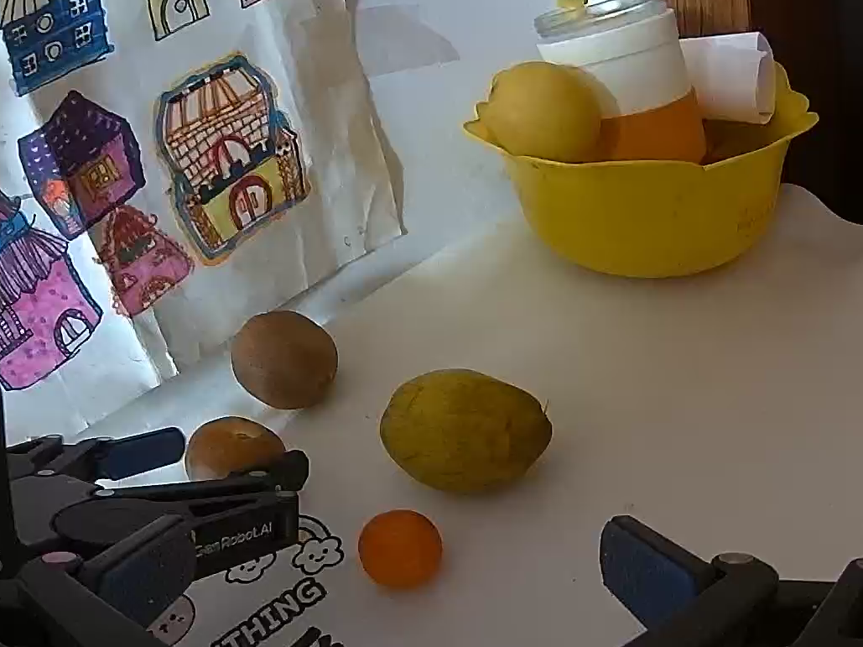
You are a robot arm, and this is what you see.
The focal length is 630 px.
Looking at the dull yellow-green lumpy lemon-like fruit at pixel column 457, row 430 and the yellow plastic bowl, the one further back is the yellow plastic bowl.
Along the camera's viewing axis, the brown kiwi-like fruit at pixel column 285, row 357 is 34 centimeters out.
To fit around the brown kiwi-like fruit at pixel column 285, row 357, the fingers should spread 6 centimeters.
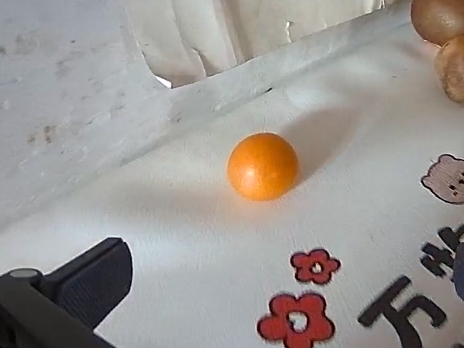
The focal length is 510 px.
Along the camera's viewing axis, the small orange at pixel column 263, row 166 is 24 centimeters out.
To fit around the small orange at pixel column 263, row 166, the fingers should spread 4 centimeters.
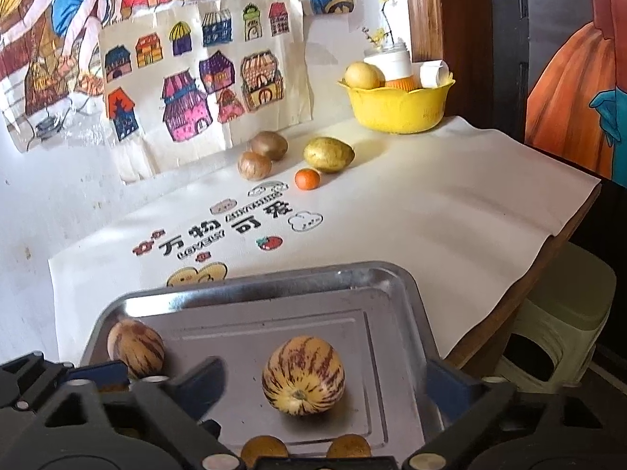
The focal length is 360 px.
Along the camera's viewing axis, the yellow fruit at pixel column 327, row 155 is 48 centimeters out.
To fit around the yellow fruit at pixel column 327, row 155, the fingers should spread 7 centimeters.
